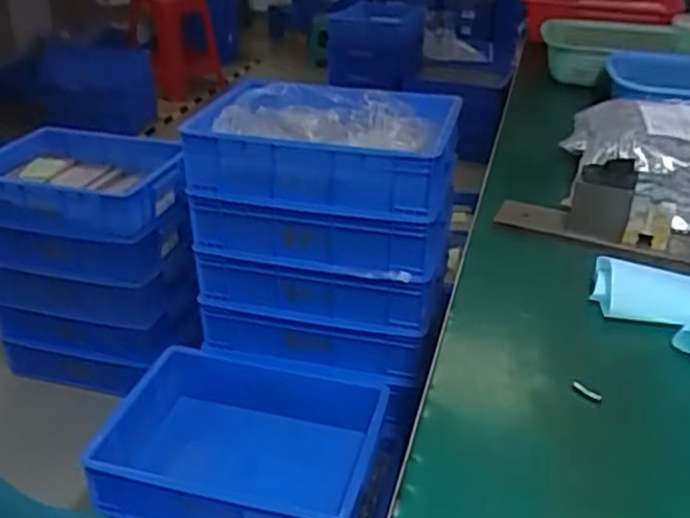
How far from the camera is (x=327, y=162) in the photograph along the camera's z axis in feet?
3.60

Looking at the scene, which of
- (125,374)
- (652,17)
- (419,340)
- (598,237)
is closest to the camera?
(598,237)

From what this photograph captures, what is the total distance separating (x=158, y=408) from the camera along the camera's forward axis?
130.4 cm

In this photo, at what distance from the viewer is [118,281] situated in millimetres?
1507

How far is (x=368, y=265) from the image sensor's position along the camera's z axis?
1.14 m

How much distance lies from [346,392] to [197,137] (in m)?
0.49

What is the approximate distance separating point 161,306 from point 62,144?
0.45m

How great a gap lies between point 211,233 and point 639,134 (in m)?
0.67

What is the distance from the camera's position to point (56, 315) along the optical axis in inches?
61.40

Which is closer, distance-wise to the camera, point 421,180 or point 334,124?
point 421,180

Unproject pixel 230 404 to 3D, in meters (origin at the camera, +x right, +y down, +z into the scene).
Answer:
(-0.206, 0.262, 1.312)

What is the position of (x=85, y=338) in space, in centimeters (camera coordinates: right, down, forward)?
(-56.3, 17.3, 157.9)

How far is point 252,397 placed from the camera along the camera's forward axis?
1.30 m

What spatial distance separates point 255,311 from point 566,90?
2.205 feet

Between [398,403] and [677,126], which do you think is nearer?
[677,126]

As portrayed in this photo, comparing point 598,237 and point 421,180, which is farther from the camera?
point 421,180

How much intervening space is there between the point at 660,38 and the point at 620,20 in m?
0.08

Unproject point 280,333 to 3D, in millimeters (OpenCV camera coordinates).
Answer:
(-110, 128, 1247)

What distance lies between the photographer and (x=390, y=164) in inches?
42.11

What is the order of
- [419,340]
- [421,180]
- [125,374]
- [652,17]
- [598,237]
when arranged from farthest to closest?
[125,374] > [652,17] > [419,340] > [421,180] > [598,237]

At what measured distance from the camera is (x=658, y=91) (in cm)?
97.1

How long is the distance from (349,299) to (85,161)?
808 mm

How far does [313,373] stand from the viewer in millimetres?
1254
